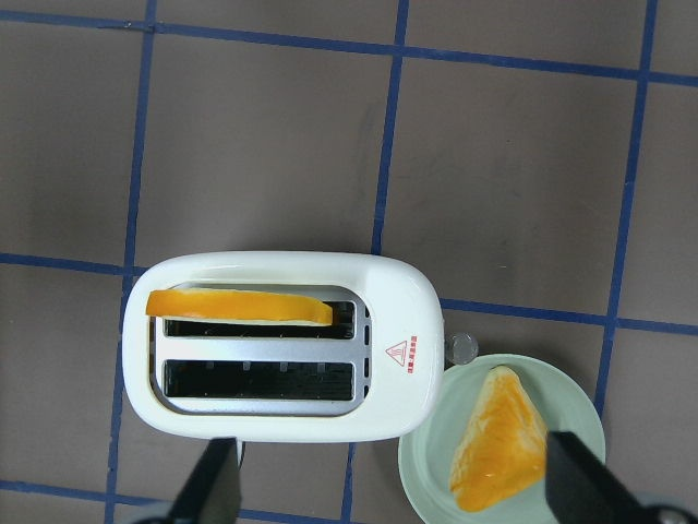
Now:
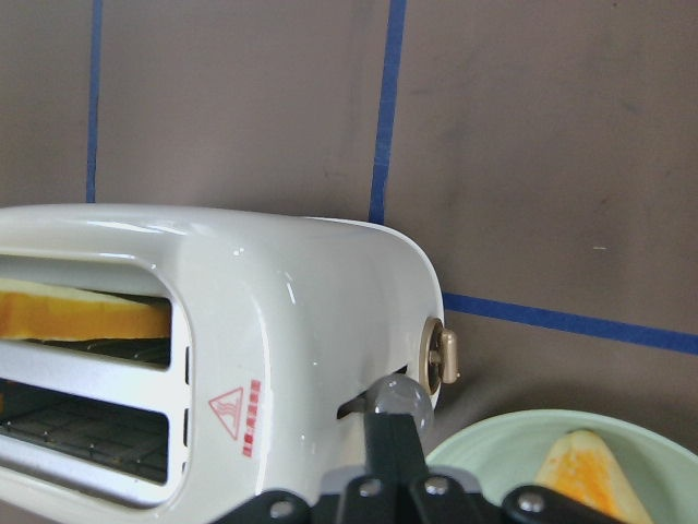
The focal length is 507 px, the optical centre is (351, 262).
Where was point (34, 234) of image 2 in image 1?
[256, 270]
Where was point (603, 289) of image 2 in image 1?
[505, 289]
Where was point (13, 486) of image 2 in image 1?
[238, 424]
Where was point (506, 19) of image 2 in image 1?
[452, 141]
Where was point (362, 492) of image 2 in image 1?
on the gripper
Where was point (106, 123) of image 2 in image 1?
[149, 179]
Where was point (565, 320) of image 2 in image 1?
[487, 307]
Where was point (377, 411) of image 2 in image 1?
[455, 347]
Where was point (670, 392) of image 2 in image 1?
[538, 340]
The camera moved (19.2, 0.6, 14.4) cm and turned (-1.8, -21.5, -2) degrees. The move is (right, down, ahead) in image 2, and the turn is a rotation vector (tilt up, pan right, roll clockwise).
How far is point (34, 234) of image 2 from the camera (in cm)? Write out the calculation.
In image 1: (256, 270)
Lens distortion: small
With the camera's turn undone = (256, 270) rotated by (1.8, 21.5, 2) degrees = (449, 254)
Disparity in x = 449 − 34 = 415 px
Pixels from centre = 449 − 351 = 98 px
Depth = (focal length × move right − pixels from centre × move ahead) ÷ disparity = (507 × 19.2 − 98 × 14.4) ÷ 415 = (9734.4 − 1411.2) ÷ 415 = 8323.2 ÷ 415 = 20.1 cm
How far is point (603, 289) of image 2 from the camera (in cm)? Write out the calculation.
In image 1: (505, 289)
Lens distortion: small
With the camera's turn undone = (505, 289) rotated by (1.8, 21.5, 2) degrees = (751, 287)
Disparity in x = 751 − 603 = 148 px
Pixels from centre = 751 − 351 = 400 px
Depth = (focal length × move right − pixels from centre × move ahead) ÷ disparity = (507 × 19.2 − 400 × 14.4) ÷ 148 = (9734.4 − 5760) ÷ 148 = 3974.4 ÷ 148 = 26.9 cm
